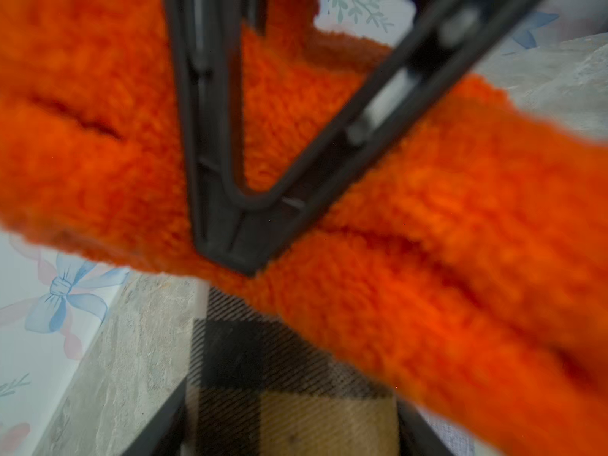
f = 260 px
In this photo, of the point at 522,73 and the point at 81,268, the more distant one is the point at 81,268.
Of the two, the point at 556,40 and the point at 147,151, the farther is the point at 556,40.
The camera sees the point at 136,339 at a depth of 39.5 centimetres.
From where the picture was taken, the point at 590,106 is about 31.6 centimetres away.
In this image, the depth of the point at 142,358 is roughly 37.3 centimetres.
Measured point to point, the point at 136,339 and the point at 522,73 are 67.5 centimetres apart.
